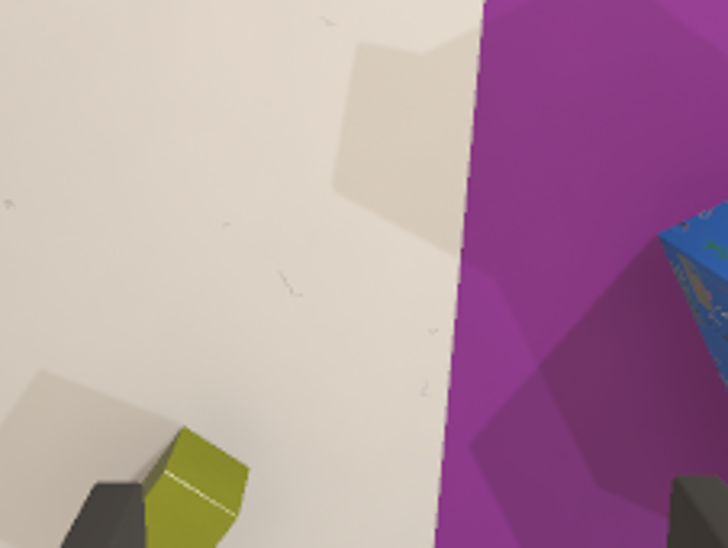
measured depth of the spot at [581, 104]: 25 cm
range to the spot at [507, 411]: 28 cm
real distance the spot at [507, 411] to the spot at [616, 75]: 12 cm
the spot at [607, 472] depth estimate: 29 cm
